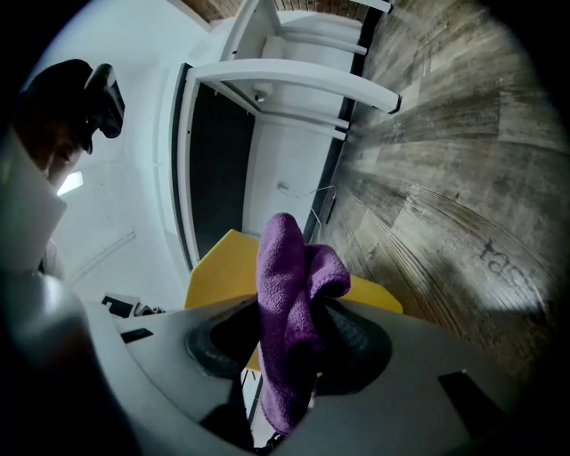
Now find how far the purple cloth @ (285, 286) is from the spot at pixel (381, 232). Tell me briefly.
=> They're about 29.2 cm apart.
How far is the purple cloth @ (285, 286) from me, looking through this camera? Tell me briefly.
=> Around 8.6 cm.
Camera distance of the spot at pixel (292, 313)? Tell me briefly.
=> I'd say 8.0 cm.
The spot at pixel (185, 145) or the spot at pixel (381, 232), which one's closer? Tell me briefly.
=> I'd say the spot at pixel (381, 232).
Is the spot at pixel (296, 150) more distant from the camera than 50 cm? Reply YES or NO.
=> YES.
